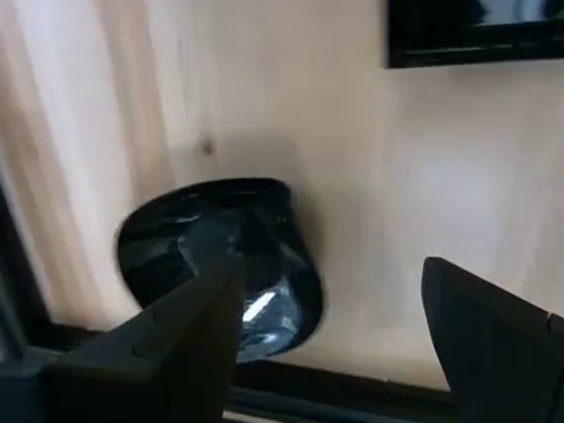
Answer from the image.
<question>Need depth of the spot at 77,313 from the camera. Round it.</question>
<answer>25 centimeters.</answer>
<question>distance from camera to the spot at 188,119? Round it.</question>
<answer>17 centimeters.</answer>
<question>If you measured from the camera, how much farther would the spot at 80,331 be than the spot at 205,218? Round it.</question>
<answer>8 centimeters.</answer>
